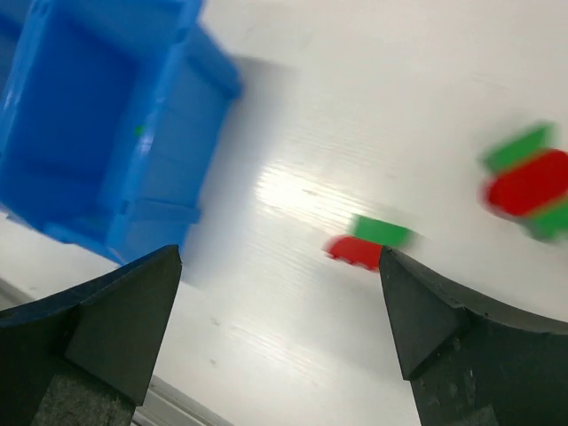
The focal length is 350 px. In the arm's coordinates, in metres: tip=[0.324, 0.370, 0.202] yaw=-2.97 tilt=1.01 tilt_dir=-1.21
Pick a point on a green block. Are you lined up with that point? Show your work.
Green block: pixel (375, 231)
Going straight down, the gripper lands at: (338, 253)
Gap right in the image: about 0.032 m
Gap up in the image: about 0.018 m
Image right, in the arm's axes = (cos(yaw), sin(yaw)) = (cos(-2.97), sin(-2.97)) = (-0.985, -0.171)
Image up, in the arm's axes = (-sin(yaw), cos(yaw)) = (0.171, -0.985)
Move = gap right * image right + gap up * image up = 0.032 * (-0.985, -0.171) + 0.018 * (0.171, -0.985) = (-0.028, -0.023) m
New position = tip + move = (0.324, 0.370) + (-0.028, -0.023) = (0.296, 0.347) m
Length of the move = sqrt((-0.028)^2 + (-0.023)^2) = 0.036 m
Lined up (within 0.02 m)? 0.036 >= 0.02, so no
